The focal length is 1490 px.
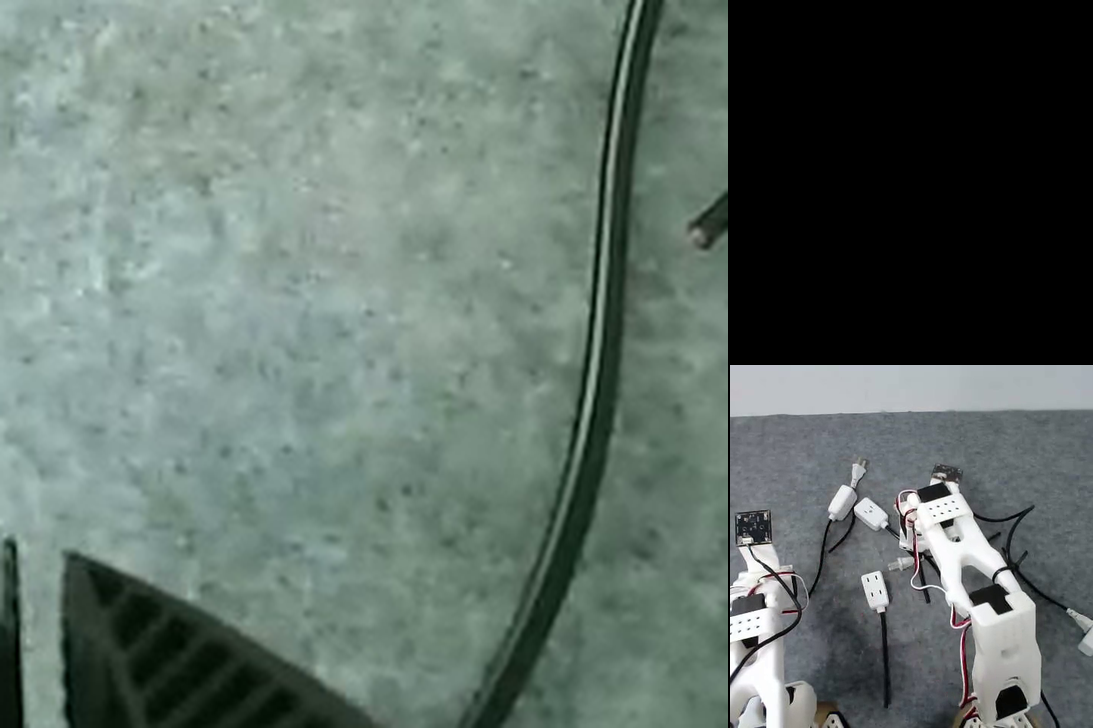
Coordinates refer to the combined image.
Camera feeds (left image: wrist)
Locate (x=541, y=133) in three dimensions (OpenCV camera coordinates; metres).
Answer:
(0.019, -0.025, 0.169)

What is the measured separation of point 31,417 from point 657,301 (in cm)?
6.8

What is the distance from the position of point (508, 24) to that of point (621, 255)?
0.029 meters

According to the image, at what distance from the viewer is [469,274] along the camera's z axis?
16.5cm

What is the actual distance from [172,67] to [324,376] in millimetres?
39

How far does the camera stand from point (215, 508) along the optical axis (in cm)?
15.8

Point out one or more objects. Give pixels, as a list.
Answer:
- black cable [617, 206]

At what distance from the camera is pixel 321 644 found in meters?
0.157

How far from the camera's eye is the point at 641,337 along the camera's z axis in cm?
16.6

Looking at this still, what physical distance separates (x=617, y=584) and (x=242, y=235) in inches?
2.11

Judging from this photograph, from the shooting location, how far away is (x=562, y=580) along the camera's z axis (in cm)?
15.8

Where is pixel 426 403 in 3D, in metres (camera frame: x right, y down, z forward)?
(0.007, 0.004, 0.162)

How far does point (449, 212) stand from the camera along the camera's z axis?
166mm

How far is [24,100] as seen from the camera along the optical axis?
6.44 inches

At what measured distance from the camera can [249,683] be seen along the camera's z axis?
4.27 inches
